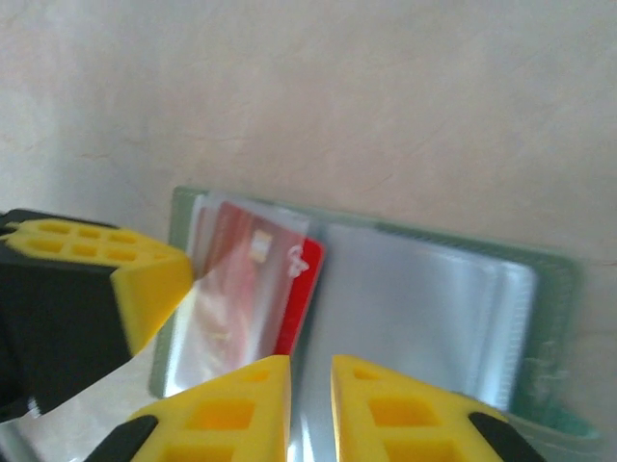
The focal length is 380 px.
Query: What depth does the camera see the spot at column 147, row 57 at?
Result: 188 mm
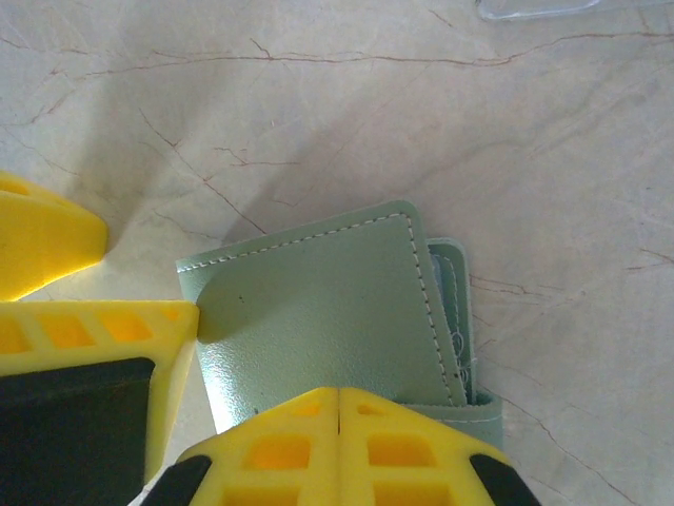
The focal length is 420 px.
Query: What depth does the camera see the spot at column 315, row 169 at?
Result: 114 mm
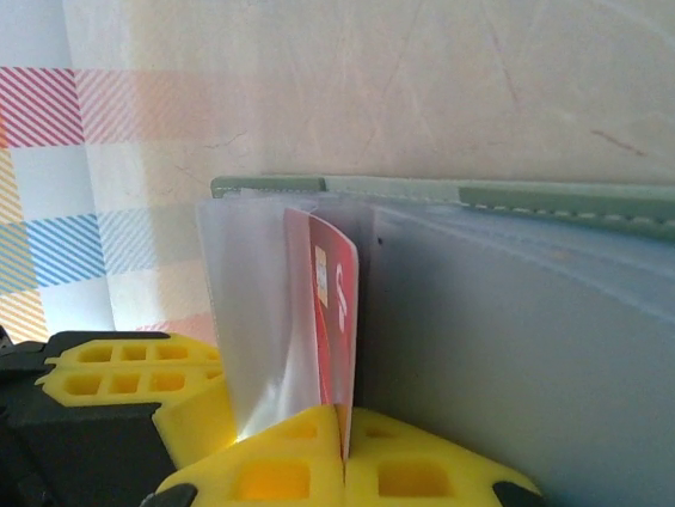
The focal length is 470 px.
Query: What depth does the camera see the spot at column 283, row 386 at?
Result: 133 mm
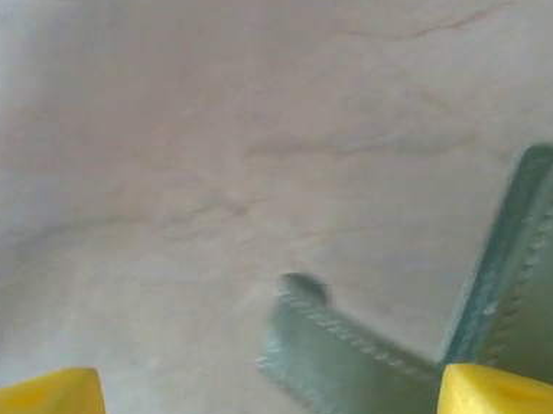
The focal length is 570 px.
Query: What depth does the camera see the spot at column 436, row 101 at?
Result: 133 mm
